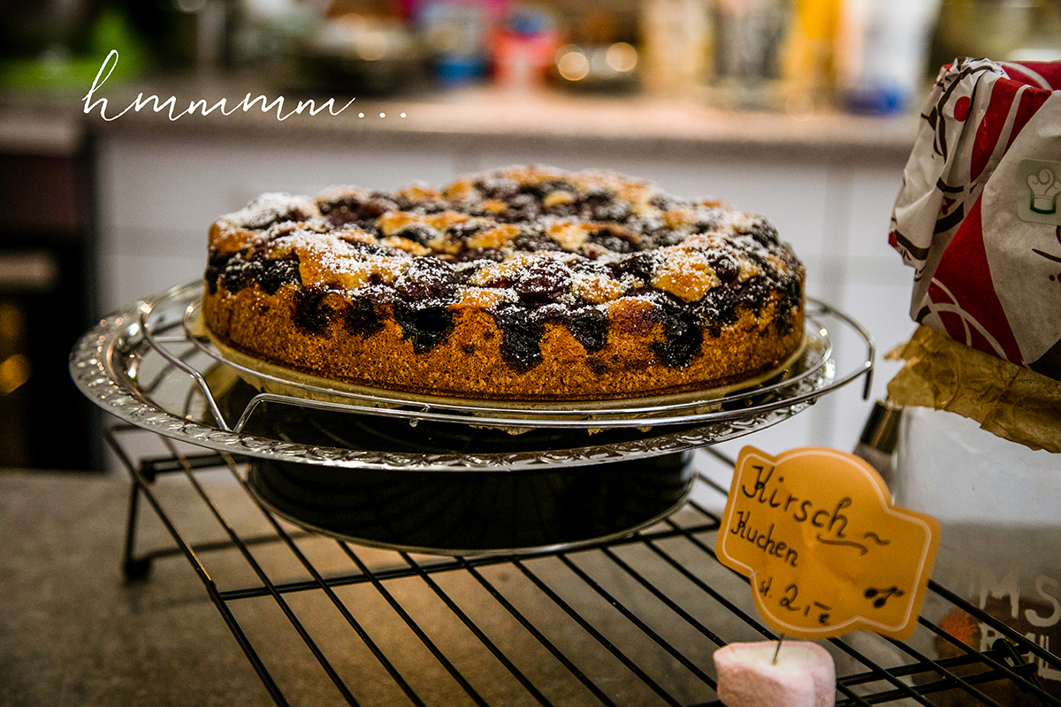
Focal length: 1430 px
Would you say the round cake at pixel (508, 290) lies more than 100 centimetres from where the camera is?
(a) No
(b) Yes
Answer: a
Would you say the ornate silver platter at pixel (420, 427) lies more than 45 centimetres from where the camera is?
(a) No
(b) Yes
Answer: b
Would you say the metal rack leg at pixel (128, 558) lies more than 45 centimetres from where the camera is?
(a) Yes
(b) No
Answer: a
